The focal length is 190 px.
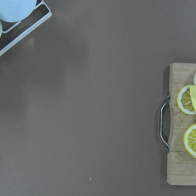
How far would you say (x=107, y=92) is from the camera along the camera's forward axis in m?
0.385

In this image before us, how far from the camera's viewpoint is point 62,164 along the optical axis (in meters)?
0.377

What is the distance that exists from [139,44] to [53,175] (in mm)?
316

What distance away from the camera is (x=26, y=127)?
1.245 feet

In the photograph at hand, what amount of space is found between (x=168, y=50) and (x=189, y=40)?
50 mm

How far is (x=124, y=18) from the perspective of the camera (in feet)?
1.285

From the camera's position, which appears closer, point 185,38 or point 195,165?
point 195,165

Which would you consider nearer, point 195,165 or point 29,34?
point 195,165

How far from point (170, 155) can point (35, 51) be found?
1.111 feet

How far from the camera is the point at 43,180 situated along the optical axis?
376 millimetres

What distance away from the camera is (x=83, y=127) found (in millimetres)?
381

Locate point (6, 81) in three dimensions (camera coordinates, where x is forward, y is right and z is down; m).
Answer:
(0.383, -0.184, -0.033)

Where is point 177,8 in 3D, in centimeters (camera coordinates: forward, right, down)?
(39.5, 16.5, -18.6)

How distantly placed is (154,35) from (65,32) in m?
0.183

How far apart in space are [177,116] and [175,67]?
96 mm

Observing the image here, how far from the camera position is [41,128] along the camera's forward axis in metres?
0.380

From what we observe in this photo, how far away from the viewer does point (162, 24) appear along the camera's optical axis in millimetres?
392

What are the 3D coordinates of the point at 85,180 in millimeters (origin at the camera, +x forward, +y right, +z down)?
(377, -24, 164)

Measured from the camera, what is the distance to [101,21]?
391mm

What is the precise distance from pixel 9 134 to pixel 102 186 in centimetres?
21.3
